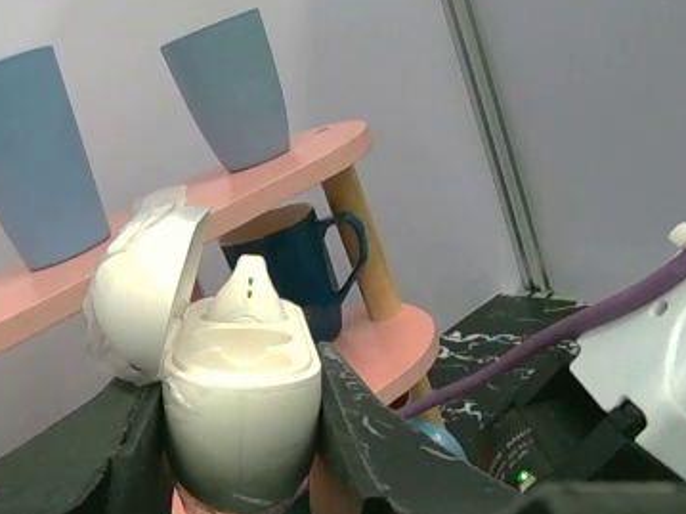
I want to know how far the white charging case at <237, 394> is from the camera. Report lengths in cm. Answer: Roughly 10.4 centimetres from the viewpoint.
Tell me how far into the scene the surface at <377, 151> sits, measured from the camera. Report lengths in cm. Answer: It's 94.9 centimetres away.
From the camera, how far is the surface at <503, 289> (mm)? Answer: 1109 millimetres, roughly.
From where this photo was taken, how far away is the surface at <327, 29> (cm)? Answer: That's 88.7 centimetres.
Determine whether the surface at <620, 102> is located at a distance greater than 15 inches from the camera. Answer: Yes.
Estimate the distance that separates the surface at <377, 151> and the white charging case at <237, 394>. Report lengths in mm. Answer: About 860 millimetres apart.
